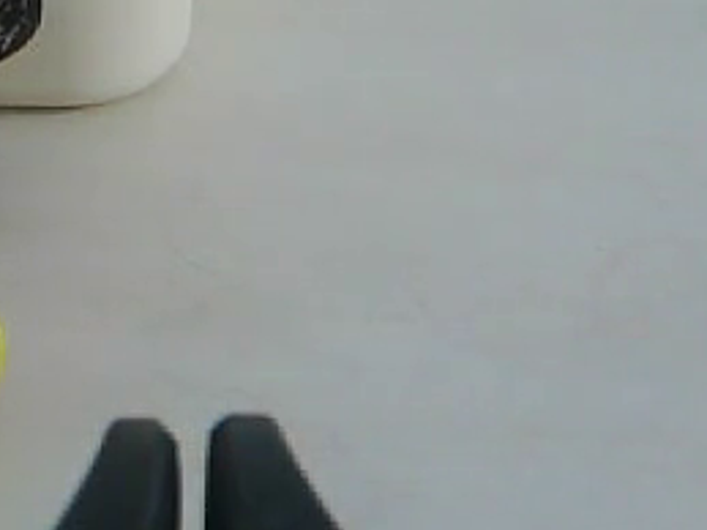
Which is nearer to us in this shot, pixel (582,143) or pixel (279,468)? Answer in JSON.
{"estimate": "pixel (279,468)"}
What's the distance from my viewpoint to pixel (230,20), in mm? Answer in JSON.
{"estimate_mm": 538}
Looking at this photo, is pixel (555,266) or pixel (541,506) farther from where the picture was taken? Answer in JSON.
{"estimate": "pixel (555,266)"}
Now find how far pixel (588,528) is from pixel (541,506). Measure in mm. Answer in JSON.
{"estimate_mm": 12}
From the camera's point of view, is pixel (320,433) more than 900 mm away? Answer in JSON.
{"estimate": false}
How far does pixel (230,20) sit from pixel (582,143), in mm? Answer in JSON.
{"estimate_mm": 150}
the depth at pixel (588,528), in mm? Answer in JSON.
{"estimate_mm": 357}
